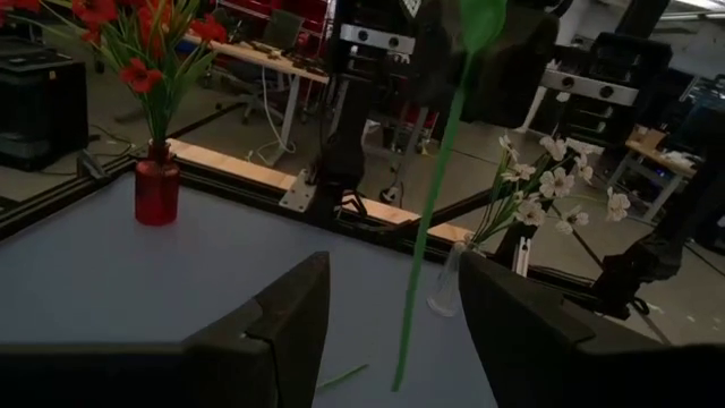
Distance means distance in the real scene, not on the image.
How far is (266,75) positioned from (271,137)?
53.5 centimetres

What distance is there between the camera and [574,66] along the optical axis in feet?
0.673

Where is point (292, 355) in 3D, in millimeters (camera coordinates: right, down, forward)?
(-13, 28, 69)

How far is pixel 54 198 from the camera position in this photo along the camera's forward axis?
53.1 cm

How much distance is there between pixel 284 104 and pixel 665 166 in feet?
13.334

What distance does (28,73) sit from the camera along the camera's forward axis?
5.861 feet

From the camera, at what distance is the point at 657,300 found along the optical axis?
9.200 feet

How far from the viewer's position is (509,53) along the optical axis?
18.6 cm

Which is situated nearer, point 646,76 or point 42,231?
point 646,76

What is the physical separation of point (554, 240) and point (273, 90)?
9.177 ft

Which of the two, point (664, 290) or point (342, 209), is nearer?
point (342, 209)

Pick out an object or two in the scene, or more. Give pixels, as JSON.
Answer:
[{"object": "clear vase", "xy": [445, 288]}]

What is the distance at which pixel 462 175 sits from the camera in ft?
12.953

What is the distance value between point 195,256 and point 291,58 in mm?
2591

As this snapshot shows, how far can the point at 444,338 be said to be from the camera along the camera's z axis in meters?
0.535

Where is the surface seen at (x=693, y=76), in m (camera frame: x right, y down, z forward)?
(3.852, -1.533, 4.254)

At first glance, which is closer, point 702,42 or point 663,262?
point 663,262

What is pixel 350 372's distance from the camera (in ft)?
1.437
